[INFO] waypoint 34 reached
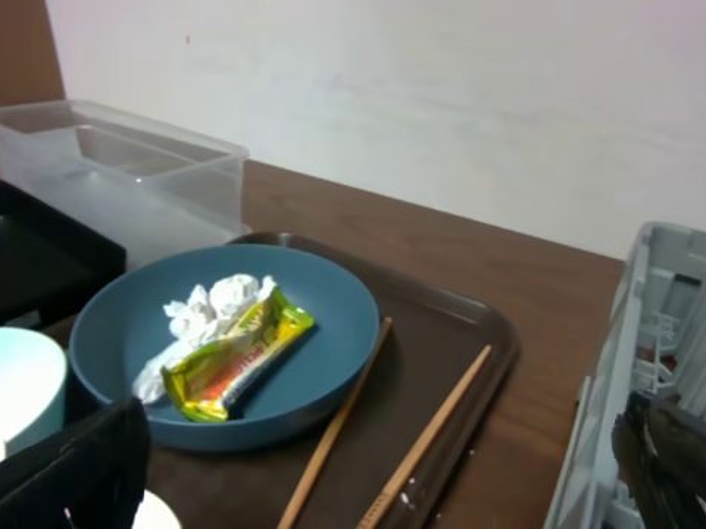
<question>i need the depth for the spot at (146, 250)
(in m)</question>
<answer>From the viewpoint of this photo, the spot at (146, 250) is 0.437 m away.</answer>
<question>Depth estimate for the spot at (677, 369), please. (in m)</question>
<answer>The spot at (677, 369) is at a depth of 0.365 m.</answer>
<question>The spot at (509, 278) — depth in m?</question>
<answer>Along the camera's viewing axis, the spot at (509, 278) is 0.502 m out.</answer>
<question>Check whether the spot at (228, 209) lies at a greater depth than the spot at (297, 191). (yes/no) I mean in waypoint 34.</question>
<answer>No</answer>
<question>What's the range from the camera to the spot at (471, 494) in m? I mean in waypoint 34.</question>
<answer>Relative to the camera, the spot at (471, 494) sits at a depth of 0.275 m.</answer>
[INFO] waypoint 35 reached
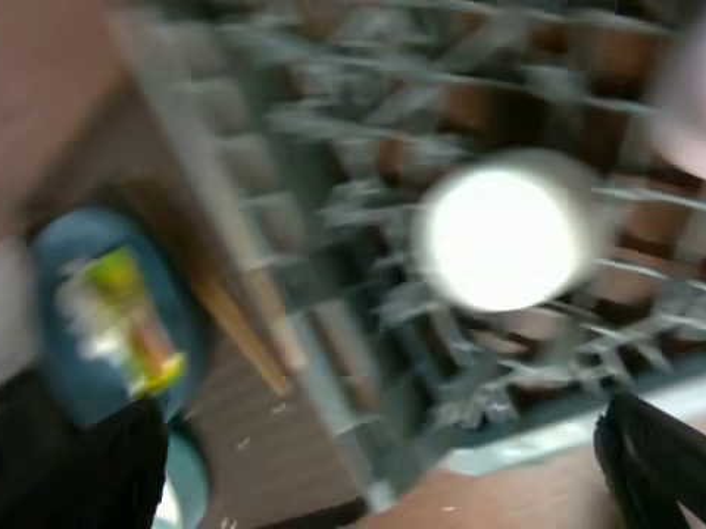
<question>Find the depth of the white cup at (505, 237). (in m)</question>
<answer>The white cup at (505, 237) is at a depth of 0.181 m.</answer>
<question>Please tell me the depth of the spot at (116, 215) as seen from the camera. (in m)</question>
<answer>Measured from the camera, the spot at (116, 215) is 0.394 m away.</answer>
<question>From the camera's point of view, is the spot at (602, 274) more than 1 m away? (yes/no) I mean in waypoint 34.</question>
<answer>No</answer>
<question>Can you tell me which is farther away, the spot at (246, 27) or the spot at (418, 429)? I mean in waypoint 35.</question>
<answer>Comparing the spot at (418, 429) and the spot at (246, 27), the more distant object is the spot at (246, 27).</answer>
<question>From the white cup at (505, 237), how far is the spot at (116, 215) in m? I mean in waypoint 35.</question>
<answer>The distance separating the white cup at (505, 237) and the spot at (116, 215) is roughly 0.329 m.</answer>
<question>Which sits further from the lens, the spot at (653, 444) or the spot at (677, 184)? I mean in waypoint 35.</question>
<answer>Of the pair the spot at (677, 184) and the spot at (653, 444), the one farther out is the spot at (677, 184).</answer>
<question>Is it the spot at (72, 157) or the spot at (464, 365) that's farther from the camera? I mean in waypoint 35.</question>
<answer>Between the spot at (464, 365) and the spot at (72, 157), the one that lies farther from the camera is the spot at (72, 157).</answer>
